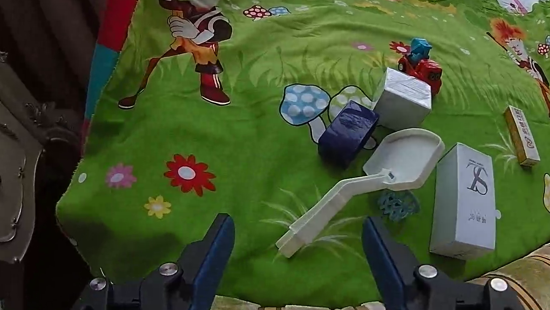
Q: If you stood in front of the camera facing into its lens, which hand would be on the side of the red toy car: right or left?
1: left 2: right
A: 1: left
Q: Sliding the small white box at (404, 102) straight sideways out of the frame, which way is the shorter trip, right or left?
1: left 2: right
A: 2: right
